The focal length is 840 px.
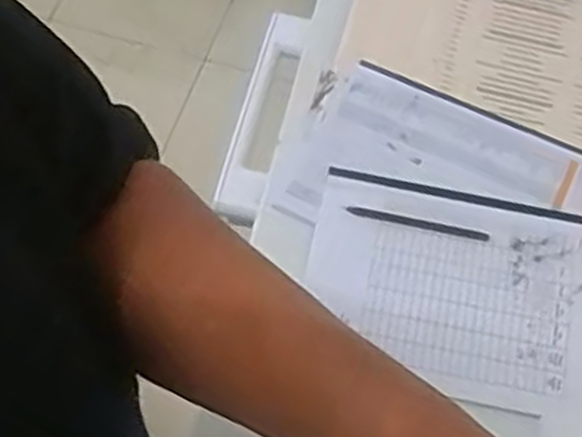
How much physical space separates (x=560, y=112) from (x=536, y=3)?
0.148 m

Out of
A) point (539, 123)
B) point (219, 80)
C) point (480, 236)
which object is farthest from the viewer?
point (219, 80)

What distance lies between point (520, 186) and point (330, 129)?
20.6cm

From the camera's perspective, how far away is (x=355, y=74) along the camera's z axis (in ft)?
3.034

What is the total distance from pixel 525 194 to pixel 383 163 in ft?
0.474

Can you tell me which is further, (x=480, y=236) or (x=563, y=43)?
(x=563, y=43)

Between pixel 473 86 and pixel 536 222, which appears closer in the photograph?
pixel 536 222

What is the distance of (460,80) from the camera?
0.930 meters

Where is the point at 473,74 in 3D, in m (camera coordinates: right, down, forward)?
(0.203, -0.160, 0.932)

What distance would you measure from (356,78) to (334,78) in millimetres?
24

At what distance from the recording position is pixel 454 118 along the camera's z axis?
0.888 m

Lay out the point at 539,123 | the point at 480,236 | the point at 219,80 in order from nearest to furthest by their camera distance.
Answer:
the point at 480,236
the point at 539,123
the point at 219,80

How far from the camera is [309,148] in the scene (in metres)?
0.876

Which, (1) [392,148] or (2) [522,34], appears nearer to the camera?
(1) [392,148]

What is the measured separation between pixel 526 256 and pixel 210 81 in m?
1.327

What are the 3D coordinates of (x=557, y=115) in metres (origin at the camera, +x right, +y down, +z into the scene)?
(0.291, -0.112, 0.914)

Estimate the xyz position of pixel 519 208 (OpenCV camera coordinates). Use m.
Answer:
(0.225, -0.009, 0.825)

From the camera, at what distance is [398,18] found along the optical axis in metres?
0.964

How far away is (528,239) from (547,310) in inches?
2.87

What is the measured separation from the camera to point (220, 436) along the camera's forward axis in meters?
0.715

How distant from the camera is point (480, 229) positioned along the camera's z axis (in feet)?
2.649

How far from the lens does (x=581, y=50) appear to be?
3.110ft

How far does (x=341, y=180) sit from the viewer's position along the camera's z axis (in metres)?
0.837
